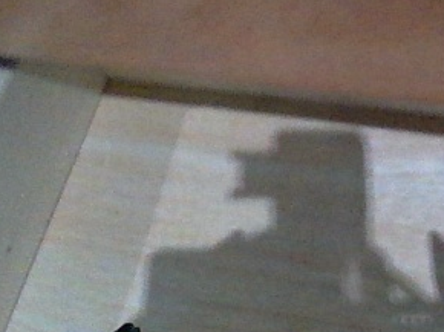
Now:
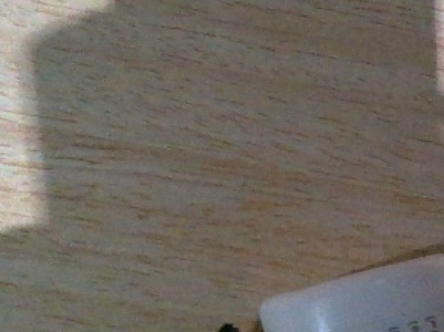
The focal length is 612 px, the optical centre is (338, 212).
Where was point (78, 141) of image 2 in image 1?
[228, 308]
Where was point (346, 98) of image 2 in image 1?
[332, 291]
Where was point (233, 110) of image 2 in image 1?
[288, 296]
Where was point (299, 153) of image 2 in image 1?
[313, 312]
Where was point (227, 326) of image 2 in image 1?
on the gripper
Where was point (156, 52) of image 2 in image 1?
[259, 274]
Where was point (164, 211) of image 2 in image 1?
out of view
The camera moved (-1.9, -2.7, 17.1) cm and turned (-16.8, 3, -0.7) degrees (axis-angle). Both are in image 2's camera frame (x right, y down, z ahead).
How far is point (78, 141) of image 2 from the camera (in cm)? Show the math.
Match in image 1: (228, 308)
Lens distortion: small
Corrected for the turn = (228, 308) rotated by (16.8, -3, 0.7) degrees = (195, 126)
Disparity in x = 195 − 78 = 117 px
Pixels from centre = 195 − 338 = -143 px
Depth = (focal length × move right − pixels from centre × move ahead) / disparity = (612 × (-1.9) − (-143) × 17.1) / 117 = (-1162.8 − (-2445.3)) / 117 = 1282.5 / 117 = 11.0 cm
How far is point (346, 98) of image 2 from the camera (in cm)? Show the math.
Match in image 1: (332, 291)
Lens distortion: small
Corrected for the turn = (332, 291) rotated by (16.8, -3, 0.7) degrees = (300, 110)
Disparity in x = 300 − 346 = -46 px
Pixels from centre = 300 − 338 = -38 px
Depth = (focal length × move right − pixels from centre × move ahead) / disparity = (612 × (-1.9) − (-38) × 17.1) / (-46) = (-1162.8 − (-649.8)) / (-46) = -513 / (-46) = 11.2 cm
